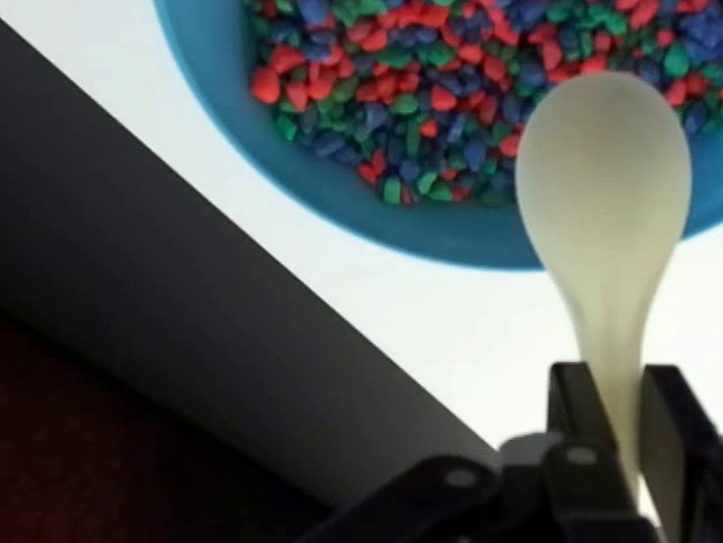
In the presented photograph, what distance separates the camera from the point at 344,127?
247 mm

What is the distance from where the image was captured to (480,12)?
0.747ft

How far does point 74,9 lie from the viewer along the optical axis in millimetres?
292

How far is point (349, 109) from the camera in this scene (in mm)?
249

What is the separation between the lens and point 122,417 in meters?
0.920

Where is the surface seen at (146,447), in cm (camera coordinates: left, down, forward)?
(22.9, 19.0, 93.3)

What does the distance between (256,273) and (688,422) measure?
24.23 inches

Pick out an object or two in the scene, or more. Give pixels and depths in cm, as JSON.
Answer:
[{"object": "whitish plastic spoon", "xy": [602, 161], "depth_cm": 17.4}]

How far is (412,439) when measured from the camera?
3.091ft

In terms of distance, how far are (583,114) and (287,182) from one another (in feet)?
0.317

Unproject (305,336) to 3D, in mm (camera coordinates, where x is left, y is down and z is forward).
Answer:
(51, 62, 807)

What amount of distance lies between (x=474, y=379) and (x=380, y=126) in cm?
20.8

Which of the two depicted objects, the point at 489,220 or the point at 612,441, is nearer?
the point at 612,441

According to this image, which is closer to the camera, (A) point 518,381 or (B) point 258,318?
(A) point 518,381

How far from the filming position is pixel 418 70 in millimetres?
244

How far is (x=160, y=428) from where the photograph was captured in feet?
3.117

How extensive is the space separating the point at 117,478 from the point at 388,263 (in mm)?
631

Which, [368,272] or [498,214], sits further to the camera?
[368,272]
